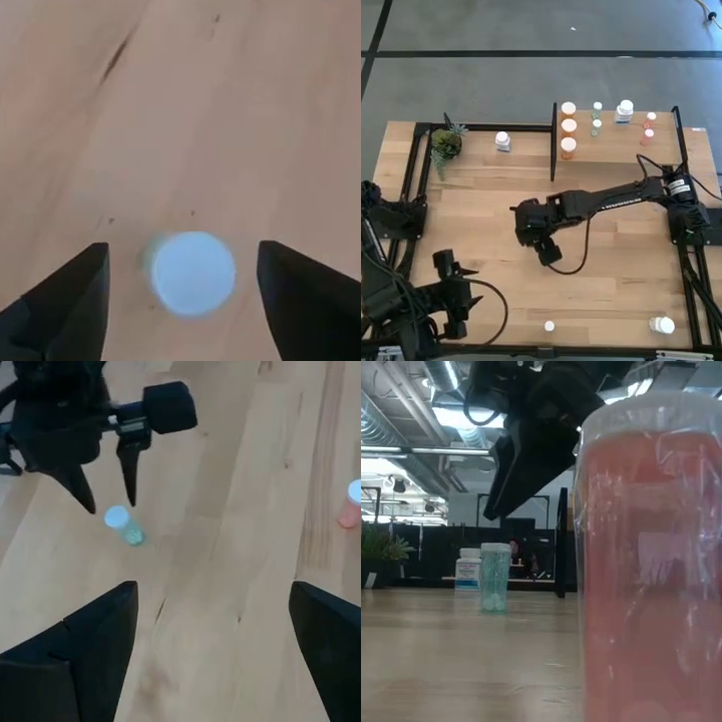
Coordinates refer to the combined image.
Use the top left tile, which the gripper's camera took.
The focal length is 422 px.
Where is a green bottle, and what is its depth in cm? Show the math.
Location: (192, 273)
Edges: (148, 281), (235, 266)
Apparent span = √((235 − 148)² + (281 − 266)²) = 88 px
Real span ≈ 2.8 cm
Distance from the camera = focal length × real span / apparent span = 422 × 2.8 / 88 = 13.4 cm
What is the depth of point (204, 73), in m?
0.206
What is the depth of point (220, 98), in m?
0.205
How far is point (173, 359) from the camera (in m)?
0.190
